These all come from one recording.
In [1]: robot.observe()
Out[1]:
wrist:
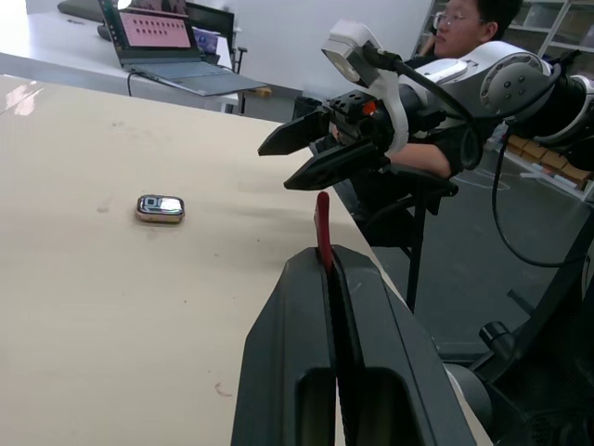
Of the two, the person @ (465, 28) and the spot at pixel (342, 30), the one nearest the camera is the spot at pixel (342, 30).
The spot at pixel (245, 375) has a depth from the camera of 6.3 cm.
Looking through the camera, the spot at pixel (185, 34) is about 107.0 cm away.
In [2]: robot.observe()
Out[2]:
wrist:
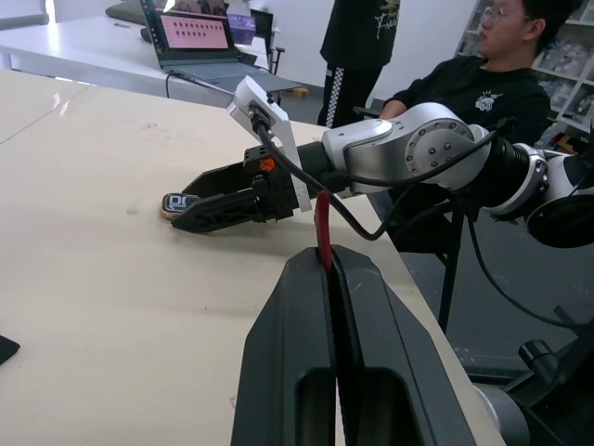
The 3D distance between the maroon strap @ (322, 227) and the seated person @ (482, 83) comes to 106.0 cm.
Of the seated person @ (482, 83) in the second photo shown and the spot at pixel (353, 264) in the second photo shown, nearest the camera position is the spot at pixel (353, 264) in the second photo shown.
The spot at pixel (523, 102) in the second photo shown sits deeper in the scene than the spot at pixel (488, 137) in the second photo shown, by 61.5 cm.
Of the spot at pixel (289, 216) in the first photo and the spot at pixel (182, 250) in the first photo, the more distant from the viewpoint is the spot at pixel (289, 216) in the first photo.
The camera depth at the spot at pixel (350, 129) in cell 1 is 31.7 cm.
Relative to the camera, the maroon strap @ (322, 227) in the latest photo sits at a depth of 9.0 cm.
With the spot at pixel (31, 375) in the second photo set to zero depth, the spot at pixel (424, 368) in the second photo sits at -11.7 cm.
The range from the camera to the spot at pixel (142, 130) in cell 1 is 48.5 cm.
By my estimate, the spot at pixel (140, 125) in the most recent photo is 48.8 cm from the camera.
